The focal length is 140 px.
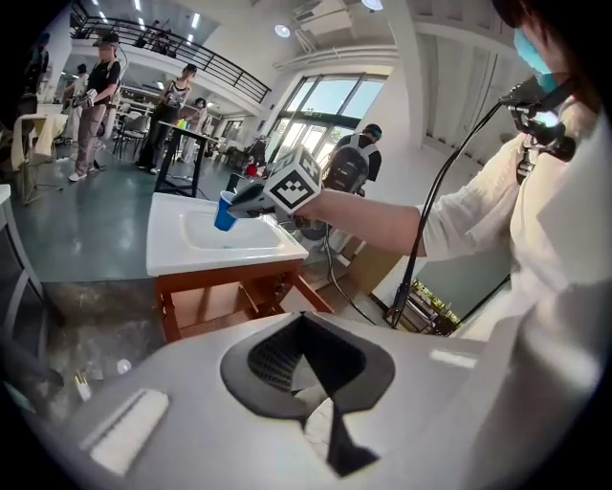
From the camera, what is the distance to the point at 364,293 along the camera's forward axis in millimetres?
2233

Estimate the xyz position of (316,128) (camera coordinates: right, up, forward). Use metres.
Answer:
(0.315, 3.282, 3.524)

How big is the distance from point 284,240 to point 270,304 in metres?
0.440

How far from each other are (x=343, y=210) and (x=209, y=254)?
0.351 metres

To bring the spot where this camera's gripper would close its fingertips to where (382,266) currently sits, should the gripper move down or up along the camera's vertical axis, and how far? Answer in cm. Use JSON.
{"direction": "down", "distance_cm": 35.0}

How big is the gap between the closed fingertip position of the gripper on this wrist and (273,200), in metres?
0.187

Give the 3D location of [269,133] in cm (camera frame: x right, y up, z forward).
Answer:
(-128.7, 391.0, 437.8)

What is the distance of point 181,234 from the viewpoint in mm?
336

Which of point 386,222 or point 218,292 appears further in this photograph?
point 218,292

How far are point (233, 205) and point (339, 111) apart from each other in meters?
4.618

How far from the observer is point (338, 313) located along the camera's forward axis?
1.433 meters

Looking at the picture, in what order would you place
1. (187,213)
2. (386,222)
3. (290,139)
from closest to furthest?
(386,222) → (187,213) → (290,139)

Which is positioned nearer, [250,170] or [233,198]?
[233,198]

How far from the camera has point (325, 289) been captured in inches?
65.15

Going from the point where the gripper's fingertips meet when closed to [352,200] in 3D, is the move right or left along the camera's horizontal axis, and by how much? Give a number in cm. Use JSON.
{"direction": "right", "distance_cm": 7.9}

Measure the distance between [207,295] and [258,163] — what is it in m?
4.709

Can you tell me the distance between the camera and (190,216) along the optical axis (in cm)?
42.9

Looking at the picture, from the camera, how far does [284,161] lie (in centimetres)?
19.6

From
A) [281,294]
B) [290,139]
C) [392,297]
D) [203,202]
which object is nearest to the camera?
[203,202]

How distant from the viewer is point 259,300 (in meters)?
0.731

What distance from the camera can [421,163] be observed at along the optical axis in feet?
6.255

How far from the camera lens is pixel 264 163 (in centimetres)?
424.0

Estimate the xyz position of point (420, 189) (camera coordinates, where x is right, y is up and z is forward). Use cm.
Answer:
(192.7, 87.8, 196.0)

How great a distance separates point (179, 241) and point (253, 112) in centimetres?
603.8

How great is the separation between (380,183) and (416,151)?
919 millimetres

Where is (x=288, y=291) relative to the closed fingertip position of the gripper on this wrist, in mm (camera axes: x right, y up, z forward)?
(-96, -205, 623)

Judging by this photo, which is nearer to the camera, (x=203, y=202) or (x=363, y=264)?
(x=203, y=202)
